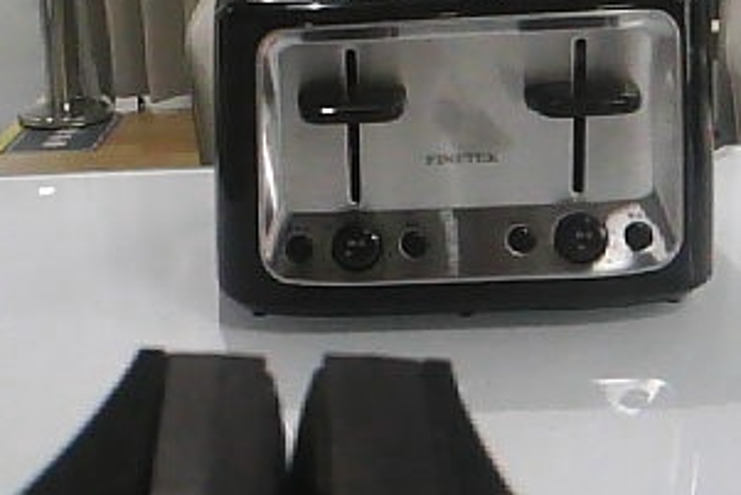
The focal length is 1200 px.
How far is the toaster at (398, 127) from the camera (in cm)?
61.7
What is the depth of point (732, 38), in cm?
131.8
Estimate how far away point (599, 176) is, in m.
0.626
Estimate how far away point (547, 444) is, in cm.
52.3
